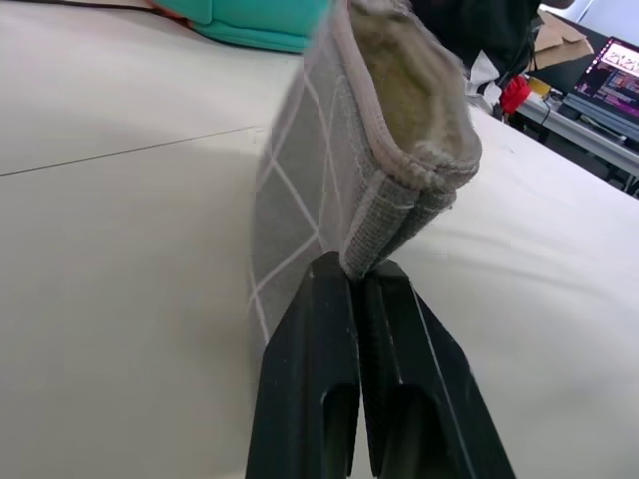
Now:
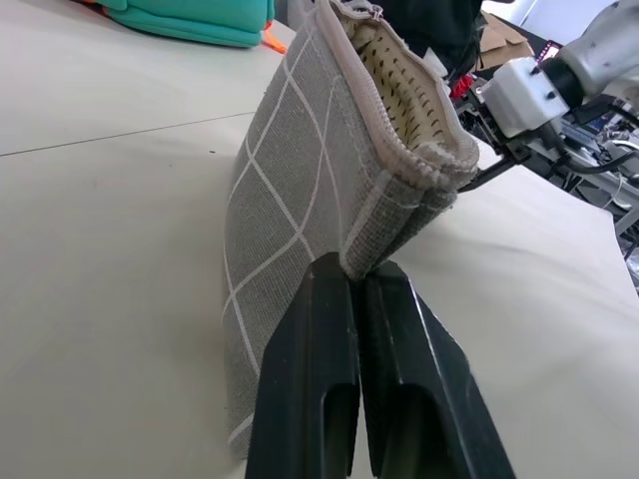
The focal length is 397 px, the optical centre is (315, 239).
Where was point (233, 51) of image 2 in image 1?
[296, 57]
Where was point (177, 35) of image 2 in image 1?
[250, 44]
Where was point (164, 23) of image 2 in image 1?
[240, 33]
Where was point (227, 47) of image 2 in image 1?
[292, 54]
